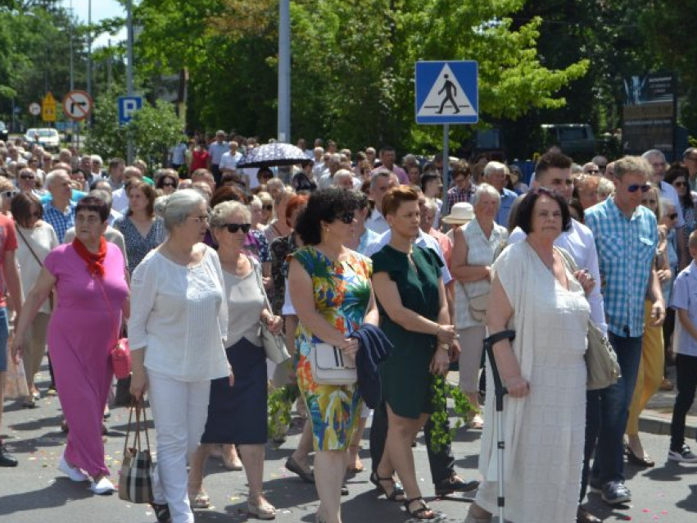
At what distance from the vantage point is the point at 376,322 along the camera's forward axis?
285 inches

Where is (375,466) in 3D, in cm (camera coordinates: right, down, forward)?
(16, 124, 856)

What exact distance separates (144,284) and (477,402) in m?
3.96

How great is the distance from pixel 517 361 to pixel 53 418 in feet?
18.0

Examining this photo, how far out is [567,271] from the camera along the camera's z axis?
702cm

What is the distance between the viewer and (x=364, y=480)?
9.01m

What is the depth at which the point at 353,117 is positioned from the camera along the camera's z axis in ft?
92.6

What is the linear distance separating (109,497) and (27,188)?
7641mm

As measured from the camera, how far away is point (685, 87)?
38237 mm

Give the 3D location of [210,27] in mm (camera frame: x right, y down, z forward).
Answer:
(-4411, -7496, 45158)

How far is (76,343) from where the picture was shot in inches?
345

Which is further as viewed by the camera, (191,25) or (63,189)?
(191,25)

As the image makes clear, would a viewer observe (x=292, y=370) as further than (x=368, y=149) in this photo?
No

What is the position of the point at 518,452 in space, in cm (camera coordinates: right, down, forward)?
(83, 92, 687)

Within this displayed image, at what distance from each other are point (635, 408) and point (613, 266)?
148cm

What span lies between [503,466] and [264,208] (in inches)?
237

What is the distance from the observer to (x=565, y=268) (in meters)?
7.02

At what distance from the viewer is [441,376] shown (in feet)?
26.4

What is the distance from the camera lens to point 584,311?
688cm

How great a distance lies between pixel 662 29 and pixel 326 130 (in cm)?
1124

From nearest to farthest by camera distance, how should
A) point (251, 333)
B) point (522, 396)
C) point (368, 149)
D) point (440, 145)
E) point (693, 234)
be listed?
point (522, 396) → point (251, 333) → point (693, 234) → point (368, 149) → point (440, 145)

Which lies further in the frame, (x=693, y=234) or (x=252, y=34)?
(x=252, y=34)

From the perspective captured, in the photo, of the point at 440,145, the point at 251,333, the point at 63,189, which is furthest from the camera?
the point at 440,145
